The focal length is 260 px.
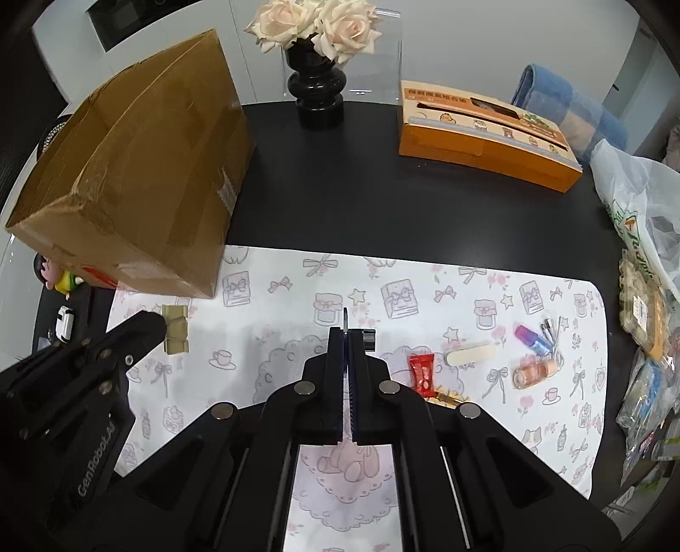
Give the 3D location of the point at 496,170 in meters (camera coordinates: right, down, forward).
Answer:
(0.252, -0.160, 0.349)

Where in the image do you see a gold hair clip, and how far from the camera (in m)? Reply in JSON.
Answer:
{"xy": [448, 397], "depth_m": 0.235}

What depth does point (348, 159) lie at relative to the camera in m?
0.369

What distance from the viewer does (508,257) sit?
300 mm

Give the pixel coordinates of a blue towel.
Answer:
(570,111)

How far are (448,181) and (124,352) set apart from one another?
1.334 ft

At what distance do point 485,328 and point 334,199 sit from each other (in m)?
0.252

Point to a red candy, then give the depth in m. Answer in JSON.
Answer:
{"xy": [420, 372], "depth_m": 0.245}

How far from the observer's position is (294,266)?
307mm

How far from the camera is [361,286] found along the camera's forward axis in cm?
29.4

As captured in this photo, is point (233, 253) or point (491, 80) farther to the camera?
point (491, 80)

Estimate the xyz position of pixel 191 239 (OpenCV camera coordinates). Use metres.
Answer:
(-0.153, -0.031, 0.238)

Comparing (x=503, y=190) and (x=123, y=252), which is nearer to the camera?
(x=123, y=252)

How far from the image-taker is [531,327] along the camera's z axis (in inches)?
10.38

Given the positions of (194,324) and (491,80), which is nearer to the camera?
(194,324)

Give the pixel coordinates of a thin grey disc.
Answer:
(345, 317)

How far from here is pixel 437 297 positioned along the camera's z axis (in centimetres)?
28.5

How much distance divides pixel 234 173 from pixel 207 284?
0.516 feet

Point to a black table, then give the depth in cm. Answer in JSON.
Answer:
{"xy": [361, 191], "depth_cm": 34.4}

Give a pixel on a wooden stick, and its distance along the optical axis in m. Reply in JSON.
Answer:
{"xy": [469, 353], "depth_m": 0.251}

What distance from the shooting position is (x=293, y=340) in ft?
0.899

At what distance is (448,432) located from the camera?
0.063 metres

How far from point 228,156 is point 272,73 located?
1037mm
